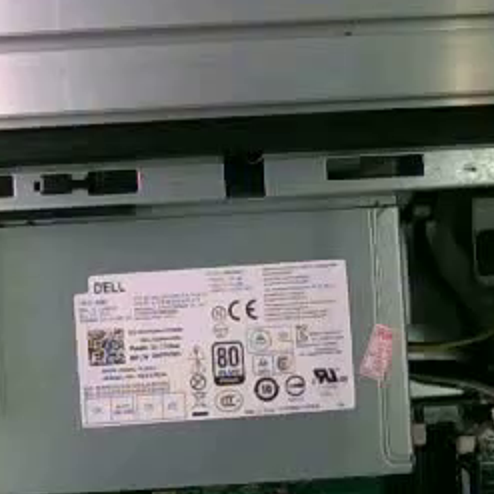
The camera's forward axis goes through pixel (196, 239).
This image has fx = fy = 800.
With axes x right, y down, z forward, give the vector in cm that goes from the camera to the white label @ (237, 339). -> (1.1, 2.8, 22.3)
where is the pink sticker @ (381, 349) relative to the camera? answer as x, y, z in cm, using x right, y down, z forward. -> (5.2, 3.1, 22.4)
